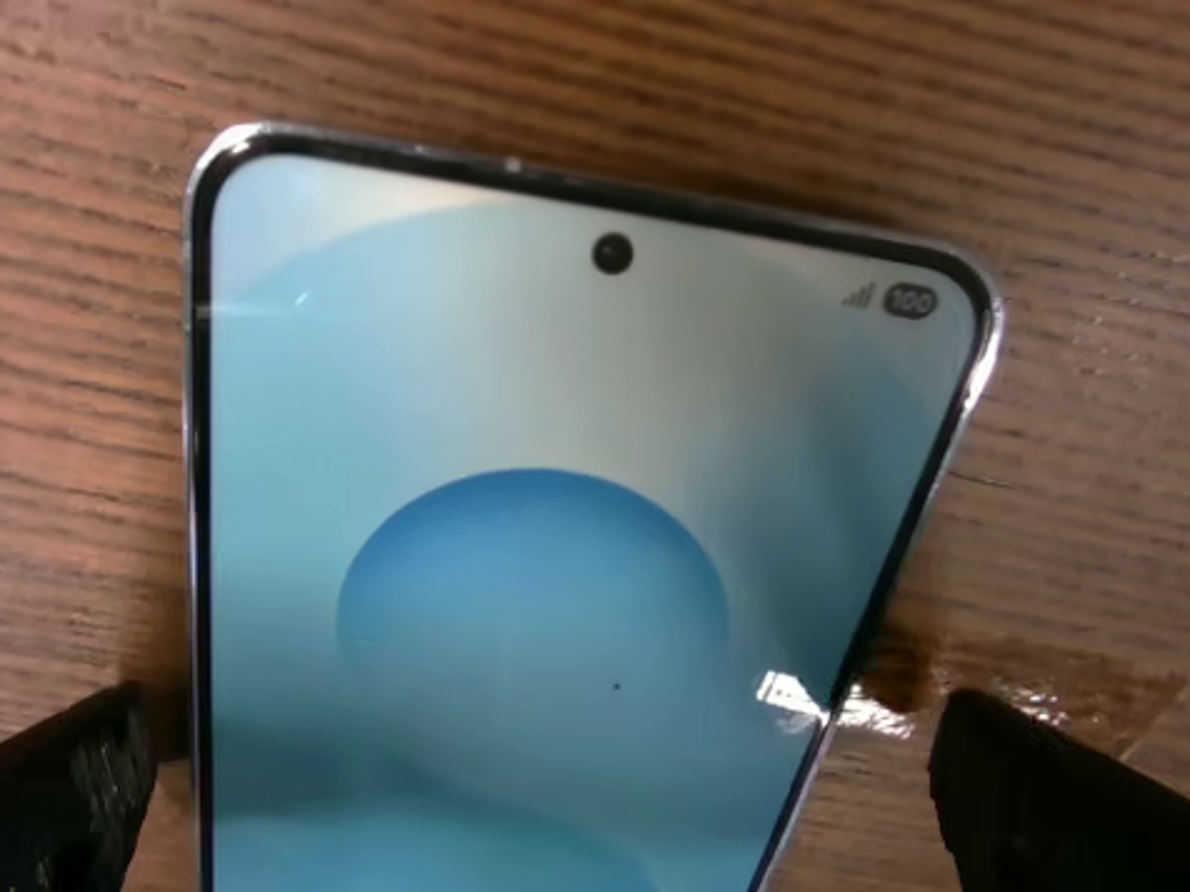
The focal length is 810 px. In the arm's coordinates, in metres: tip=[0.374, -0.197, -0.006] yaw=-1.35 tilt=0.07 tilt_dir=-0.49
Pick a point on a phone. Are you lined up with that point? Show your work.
Phone: pixel (581, 401)
Going straight down, the gripper lands at: (543, 731)
Error right in the image ≈ 0.002 m
Error up in the image ≈ 0.043 m
Image right, in the arm's axes = (cos(yaw), sin(yaw)) = (cos(-1.35), sin(-1.35)) = (0.219, -0.976)
Image up, in the arm's axes = (-sin(yaw), cos(yaw)) = (0.976, 0.219)
Move = error right · image right + error up · image up = 0.002 · (0.219, -0.976) + 0.043 · (0.976, 0.219) = (0.042, 0.007) m
Goal = tip + move = (0.374, -0.197) + (0.042, 0.007) = (0.416, -0.190) m
Length of the move = √(0.042² + 0.007²) = 0.043 m
Lined up (within 0.02 m)? 0.043 ≥ 0.02, so no
